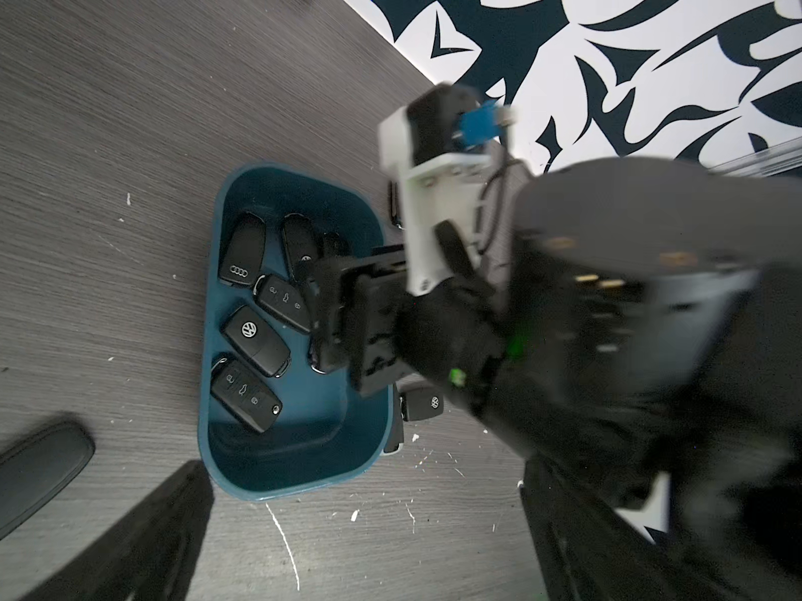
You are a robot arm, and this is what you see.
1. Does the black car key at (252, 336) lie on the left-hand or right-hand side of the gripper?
left
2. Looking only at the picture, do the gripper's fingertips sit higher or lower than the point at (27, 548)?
higher
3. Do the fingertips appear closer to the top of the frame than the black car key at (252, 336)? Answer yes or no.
no
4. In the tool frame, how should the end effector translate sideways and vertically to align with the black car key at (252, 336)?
left by 3.8 inches and down by 3.1 inches
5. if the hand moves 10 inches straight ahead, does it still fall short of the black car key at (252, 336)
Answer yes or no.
no
